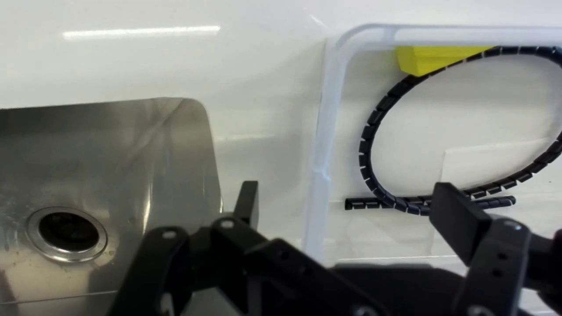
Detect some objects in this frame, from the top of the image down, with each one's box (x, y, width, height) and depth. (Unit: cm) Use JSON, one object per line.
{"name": "clear plastic bin", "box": [303, 24, 259, 249], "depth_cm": 27.6}
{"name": "black spiral cable wrap", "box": [345, 46, 217, 169], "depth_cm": 29.9}
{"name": "yellow block", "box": [396, 46, 97, 30], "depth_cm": 20.9}

